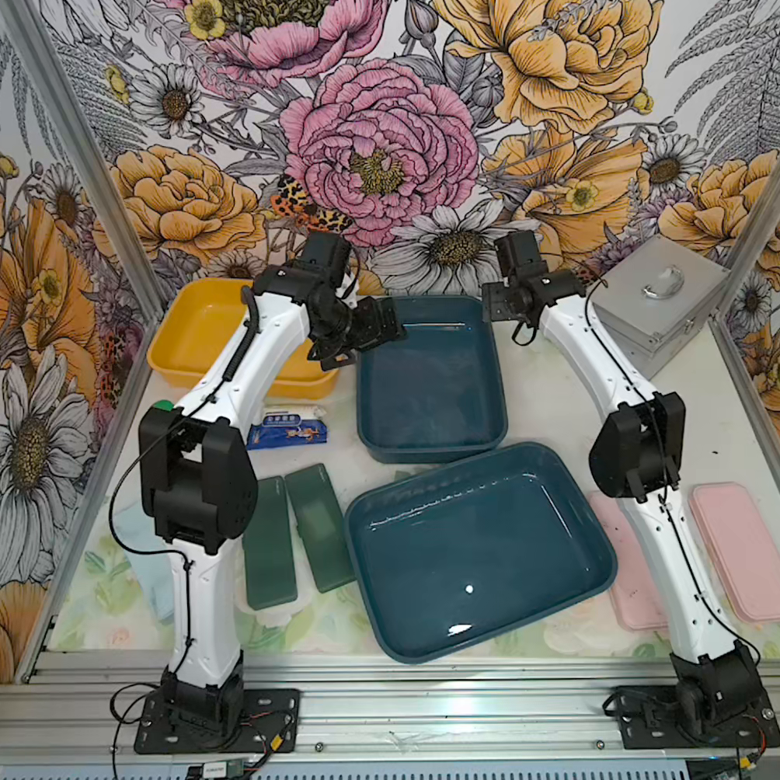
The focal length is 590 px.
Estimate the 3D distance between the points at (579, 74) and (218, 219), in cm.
68.4
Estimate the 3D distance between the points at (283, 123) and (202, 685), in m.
0.813
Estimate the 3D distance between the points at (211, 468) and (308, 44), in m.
0.667
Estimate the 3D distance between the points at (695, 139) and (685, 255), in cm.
21.2
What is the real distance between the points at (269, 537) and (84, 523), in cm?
33.1
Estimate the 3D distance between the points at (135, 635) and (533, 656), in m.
0.556
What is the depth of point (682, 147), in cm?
101.4
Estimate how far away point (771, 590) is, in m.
0.840
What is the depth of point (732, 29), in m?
0.872
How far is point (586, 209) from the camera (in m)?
1.111
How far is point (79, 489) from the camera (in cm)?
100.1
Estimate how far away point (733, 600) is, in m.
0.836
